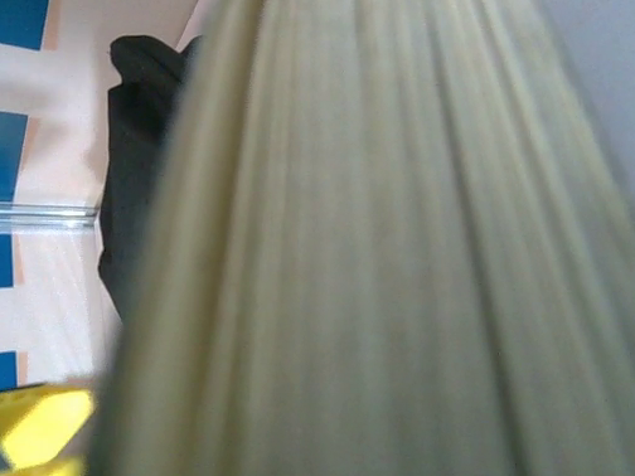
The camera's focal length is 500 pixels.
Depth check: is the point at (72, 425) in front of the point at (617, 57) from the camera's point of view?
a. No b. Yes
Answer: a. No
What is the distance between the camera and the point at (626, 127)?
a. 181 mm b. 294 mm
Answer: a. 181 mm
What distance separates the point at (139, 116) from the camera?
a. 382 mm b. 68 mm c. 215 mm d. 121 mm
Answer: a. 382 mm
